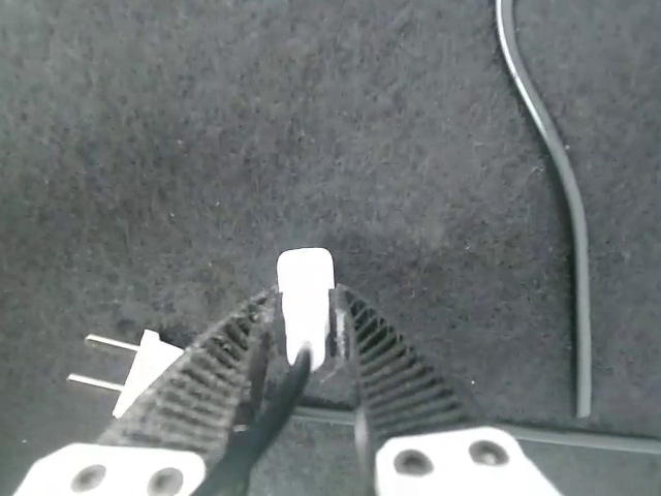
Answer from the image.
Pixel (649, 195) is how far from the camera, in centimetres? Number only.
12.9
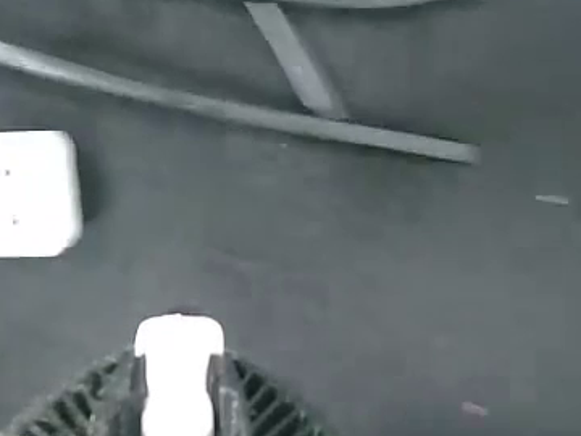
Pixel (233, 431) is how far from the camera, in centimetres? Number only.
11.2
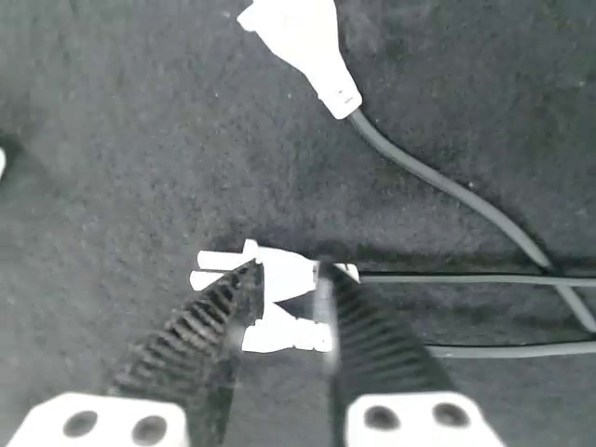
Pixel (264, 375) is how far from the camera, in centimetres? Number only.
17.5
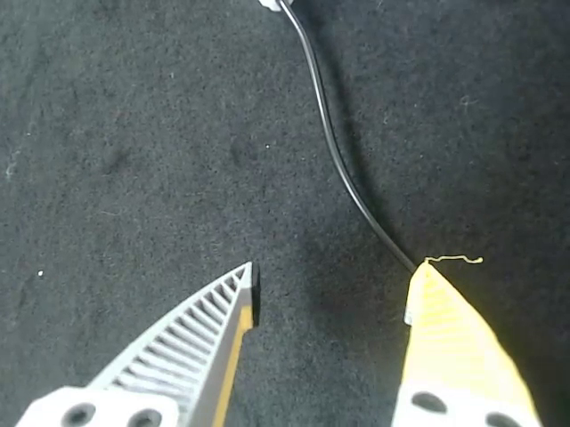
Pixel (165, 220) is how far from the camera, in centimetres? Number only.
16.5
